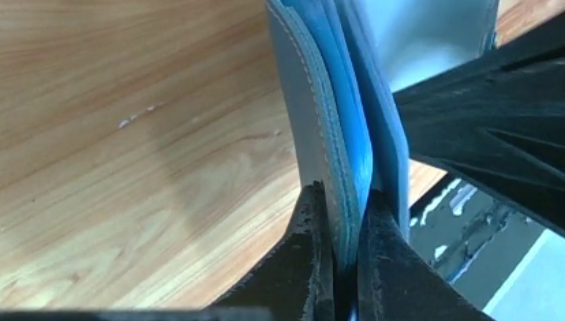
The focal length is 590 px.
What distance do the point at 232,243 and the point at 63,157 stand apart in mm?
76

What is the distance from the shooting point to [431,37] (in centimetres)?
17.4

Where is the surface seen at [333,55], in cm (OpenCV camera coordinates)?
(1.1, -2.2, 12.0)

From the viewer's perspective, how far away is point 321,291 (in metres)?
0.086

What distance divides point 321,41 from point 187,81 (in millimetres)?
84

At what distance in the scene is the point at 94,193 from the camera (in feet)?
0.607

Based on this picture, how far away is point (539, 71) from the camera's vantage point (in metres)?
0.144

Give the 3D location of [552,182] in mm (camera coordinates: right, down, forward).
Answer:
(82, 7, 170)

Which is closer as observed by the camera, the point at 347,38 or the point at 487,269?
the point at 347,38

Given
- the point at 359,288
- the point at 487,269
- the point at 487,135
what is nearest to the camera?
the point at 359,288

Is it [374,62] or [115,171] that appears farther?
[115,171]

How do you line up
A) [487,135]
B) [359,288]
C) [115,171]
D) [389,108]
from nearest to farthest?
1. [359,288]
2. [389,108]
3. [487,135]
4. [115,171]

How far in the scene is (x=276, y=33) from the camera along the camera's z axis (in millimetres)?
132

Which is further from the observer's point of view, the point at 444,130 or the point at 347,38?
the point at 444,130

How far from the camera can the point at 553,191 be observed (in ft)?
0.567

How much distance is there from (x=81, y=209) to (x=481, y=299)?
11.77 inches

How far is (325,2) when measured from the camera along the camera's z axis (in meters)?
0.132

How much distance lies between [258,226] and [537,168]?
11.0 cm

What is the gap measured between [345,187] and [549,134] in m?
0.079

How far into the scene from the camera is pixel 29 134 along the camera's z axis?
0.548ft

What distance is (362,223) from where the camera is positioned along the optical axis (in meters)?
0.115

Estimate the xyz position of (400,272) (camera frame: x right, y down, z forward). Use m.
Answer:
(0.019, 0.017, 0.092)
